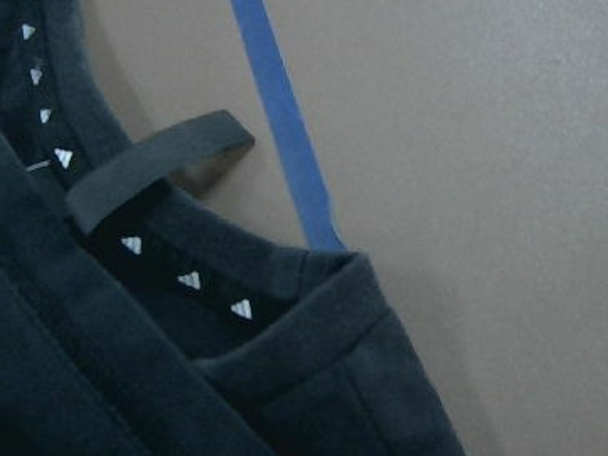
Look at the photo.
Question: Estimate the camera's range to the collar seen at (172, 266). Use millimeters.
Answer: It's about 216 millimeters away.

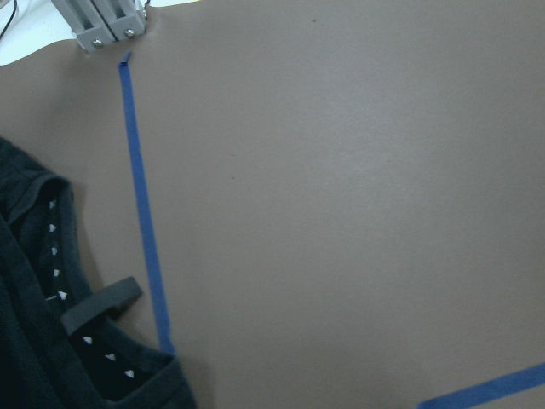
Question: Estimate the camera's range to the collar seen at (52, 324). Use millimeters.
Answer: It's about 272 millimeters away.

